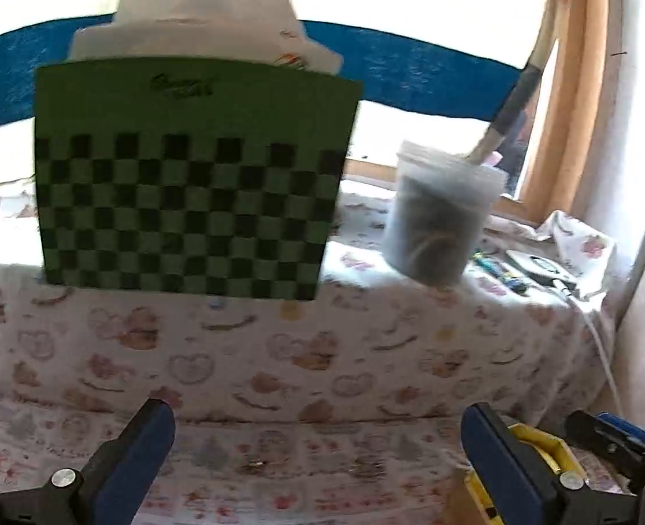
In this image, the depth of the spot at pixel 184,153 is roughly 0.158m.
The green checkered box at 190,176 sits 0.164m from the camera.
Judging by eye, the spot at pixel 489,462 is 0.079m from the camera.
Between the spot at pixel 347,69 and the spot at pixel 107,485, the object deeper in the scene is the spot at pixel 347,69.
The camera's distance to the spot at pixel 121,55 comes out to 0.135m.
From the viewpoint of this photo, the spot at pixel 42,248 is 0.159m away.
